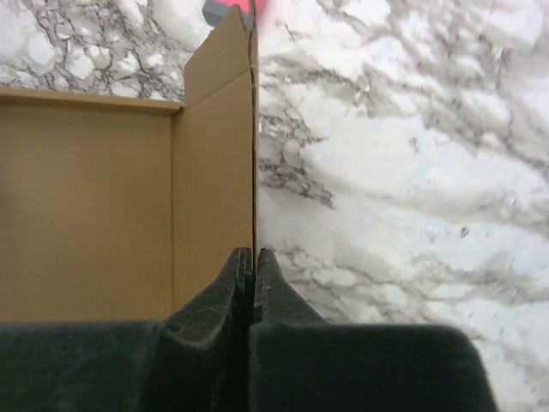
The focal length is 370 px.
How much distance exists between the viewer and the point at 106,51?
0.331 m

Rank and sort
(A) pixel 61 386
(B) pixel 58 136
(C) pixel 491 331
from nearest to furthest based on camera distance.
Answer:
1. (A) pixel 61 386
2. (B) pixel 58 136
3. (C) pixel 491 331

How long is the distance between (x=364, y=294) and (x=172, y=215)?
0.528ft

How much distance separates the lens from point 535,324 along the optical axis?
0.927 feet

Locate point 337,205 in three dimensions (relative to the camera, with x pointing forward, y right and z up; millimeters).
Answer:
(303, 51, 0)

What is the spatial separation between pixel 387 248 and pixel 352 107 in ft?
0.388

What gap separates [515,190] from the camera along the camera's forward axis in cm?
29.3

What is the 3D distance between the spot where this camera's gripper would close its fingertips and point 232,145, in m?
0.051

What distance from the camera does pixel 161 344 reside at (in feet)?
0.119

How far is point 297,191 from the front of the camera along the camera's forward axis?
1.004ft

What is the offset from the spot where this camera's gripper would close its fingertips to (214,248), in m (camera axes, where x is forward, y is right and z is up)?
(0.046, -0.025, -0.003)

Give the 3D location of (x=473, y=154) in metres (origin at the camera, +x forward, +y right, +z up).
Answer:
(0.299, 0.159, 0.041)

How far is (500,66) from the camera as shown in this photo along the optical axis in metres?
0.304

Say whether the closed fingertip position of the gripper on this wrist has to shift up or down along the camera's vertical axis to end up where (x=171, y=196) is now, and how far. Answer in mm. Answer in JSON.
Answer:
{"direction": "up", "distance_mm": 26}

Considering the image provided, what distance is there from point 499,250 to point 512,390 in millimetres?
105

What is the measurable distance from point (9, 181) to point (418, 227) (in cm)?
29.1

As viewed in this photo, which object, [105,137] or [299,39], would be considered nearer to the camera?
[105,137]

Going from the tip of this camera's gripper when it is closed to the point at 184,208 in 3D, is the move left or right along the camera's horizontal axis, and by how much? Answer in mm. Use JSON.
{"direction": "left", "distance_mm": 53}

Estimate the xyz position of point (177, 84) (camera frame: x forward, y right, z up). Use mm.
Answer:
(322, -84, 105)

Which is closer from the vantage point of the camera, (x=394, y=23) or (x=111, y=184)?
(x=111, y=184)

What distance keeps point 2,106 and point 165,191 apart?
0.369 feet

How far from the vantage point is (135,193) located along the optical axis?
10.60 inches

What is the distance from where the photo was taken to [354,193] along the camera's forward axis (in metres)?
0.303

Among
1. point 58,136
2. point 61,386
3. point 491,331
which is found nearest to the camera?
point 61,386

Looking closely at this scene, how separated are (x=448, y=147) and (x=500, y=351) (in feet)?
0.533

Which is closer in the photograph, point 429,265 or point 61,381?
point 61,381

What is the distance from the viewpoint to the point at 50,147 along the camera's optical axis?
0.791 ft
